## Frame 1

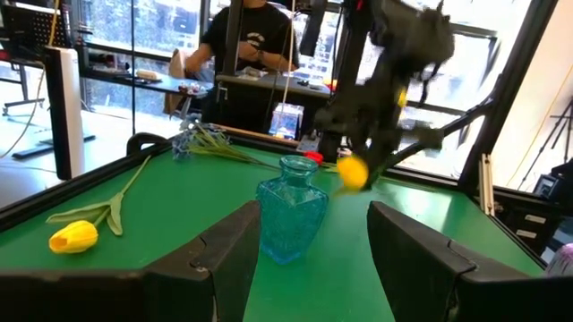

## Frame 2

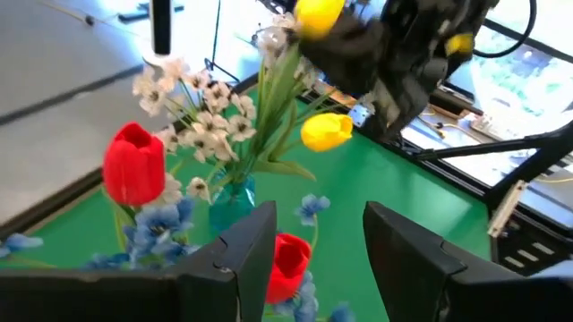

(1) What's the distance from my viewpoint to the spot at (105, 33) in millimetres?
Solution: ~2363 mm
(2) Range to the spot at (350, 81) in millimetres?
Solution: ~290 mm
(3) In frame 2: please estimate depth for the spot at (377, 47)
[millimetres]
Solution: ~281 mm
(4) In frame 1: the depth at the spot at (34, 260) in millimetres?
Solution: ~304 mm
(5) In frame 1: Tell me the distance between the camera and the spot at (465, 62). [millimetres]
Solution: ~3070 mm
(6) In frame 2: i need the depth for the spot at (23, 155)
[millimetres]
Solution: ~1422 mm
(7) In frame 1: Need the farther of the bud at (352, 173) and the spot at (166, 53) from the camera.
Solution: The spot at (166, 53)
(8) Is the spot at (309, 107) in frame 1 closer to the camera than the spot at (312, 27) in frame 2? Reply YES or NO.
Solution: NO
